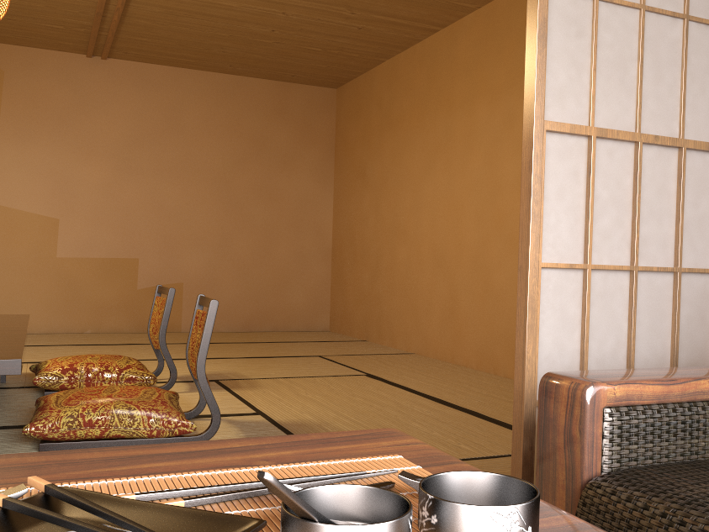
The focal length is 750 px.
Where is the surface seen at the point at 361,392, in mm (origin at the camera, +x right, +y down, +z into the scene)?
(37, 687, 4051)

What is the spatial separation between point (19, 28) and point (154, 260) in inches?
88.0

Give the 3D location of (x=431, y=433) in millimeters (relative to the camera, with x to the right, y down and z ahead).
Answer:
(319, 697, 3086)

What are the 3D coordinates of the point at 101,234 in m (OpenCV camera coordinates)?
(-2.30, -0.28, 6.87)

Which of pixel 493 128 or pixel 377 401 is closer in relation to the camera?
pixel 377 401

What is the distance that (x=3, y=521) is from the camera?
508mm

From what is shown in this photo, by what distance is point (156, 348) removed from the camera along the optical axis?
421cm

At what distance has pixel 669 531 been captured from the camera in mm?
907

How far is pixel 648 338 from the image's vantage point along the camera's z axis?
309 cm

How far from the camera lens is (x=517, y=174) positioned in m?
4.69

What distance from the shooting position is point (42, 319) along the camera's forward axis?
6.69 m

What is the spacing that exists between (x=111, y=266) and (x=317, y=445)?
6.50 meters

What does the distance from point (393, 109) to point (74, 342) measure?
10.7ft

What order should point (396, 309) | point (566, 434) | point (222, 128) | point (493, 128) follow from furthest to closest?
1. point (222, 128)
2. point (396, 309)
3. point (493, 128)
4. point (566, 434)

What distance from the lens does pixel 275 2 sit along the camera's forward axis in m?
5.25

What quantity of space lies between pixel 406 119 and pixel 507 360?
7.85 feet

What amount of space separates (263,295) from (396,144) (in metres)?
2.13

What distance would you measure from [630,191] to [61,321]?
543cm

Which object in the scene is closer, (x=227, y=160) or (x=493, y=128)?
(x=493, y=128)

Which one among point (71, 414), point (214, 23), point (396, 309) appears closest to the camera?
point (71, 414)

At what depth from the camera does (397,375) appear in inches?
186

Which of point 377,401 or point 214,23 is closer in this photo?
point 377,401

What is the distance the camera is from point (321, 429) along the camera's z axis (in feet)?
10.2
